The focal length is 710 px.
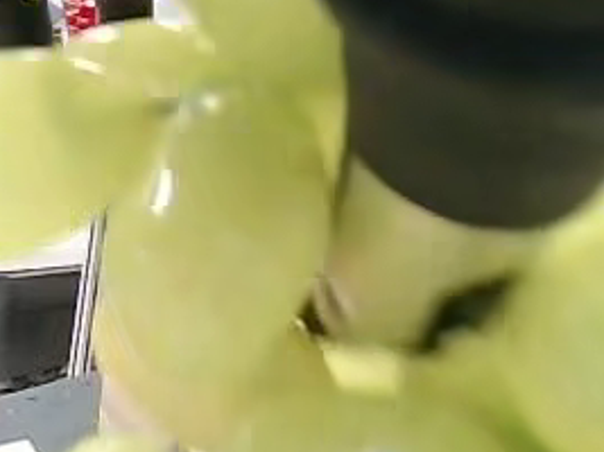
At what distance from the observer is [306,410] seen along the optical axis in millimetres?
90

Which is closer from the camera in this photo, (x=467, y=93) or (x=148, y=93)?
(x=467, y=93)

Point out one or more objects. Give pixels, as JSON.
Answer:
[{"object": "grapes", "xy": [202, 303]}]

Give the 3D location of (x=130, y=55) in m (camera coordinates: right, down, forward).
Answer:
(-0.021, -0.021, 0.083)

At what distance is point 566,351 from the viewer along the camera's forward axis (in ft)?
0.266

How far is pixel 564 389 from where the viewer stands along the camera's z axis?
0.083m

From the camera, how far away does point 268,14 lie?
0.255 ft

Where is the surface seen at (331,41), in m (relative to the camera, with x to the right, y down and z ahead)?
(0.003, -0.020, 0.077)

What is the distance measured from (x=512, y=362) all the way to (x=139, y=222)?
0.046m

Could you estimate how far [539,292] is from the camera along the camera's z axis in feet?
0.271

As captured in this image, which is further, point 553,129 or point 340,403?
point 340,403

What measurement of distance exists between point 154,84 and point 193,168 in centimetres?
1.2

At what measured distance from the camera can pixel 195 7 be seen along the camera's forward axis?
3.20 inches

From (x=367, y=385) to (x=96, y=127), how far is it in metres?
0.049

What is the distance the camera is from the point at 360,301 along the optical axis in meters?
0.091

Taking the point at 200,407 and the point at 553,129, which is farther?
the point at 200,407

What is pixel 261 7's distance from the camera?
0.078m
